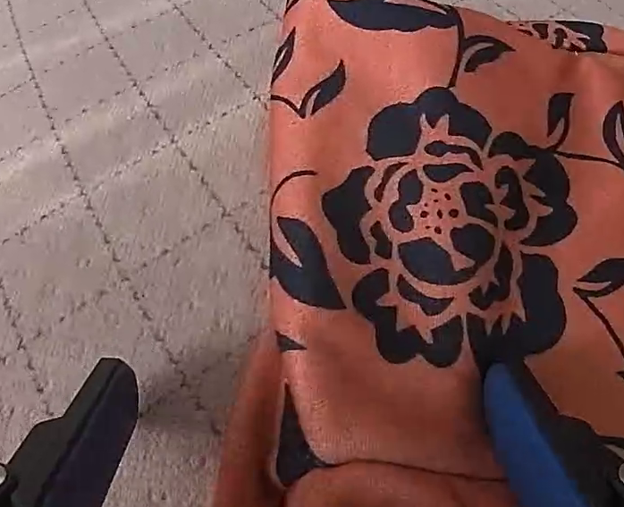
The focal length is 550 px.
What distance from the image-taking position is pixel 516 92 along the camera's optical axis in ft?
0.50

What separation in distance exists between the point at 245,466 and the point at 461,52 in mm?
129

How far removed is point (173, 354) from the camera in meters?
0.13

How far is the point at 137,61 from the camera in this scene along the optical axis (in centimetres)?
19.2

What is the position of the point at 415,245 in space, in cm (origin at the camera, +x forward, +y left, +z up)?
(12.6, -2.4, 0.2)

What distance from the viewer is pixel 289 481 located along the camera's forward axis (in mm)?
102

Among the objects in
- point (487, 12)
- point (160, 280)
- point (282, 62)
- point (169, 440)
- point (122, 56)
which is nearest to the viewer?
point (169, 440)

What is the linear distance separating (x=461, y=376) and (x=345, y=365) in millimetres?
25

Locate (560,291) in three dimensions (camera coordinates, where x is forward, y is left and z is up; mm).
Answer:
(124, -61, -10)

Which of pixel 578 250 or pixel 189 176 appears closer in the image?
pixel 578 250

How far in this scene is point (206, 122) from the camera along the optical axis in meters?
0.17

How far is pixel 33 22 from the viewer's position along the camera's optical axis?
206 mm

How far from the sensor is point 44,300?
5.34 inches

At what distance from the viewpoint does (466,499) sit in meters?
0.10

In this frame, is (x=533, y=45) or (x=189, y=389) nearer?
(x=189, y=389)

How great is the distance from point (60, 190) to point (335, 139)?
0.09 m

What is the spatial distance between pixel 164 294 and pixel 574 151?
123mm

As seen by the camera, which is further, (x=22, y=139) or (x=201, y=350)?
(x=22, y=139)

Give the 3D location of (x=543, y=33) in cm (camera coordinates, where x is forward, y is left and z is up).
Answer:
(19.3, -9.3, 8.7)

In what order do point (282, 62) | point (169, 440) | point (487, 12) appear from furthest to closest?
point (487, 12) > point (282, 62) > point (169, 440)

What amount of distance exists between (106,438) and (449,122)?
0.374 feet

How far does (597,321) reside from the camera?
12.1 cm

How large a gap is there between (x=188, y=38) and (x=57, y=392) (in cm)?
14.3
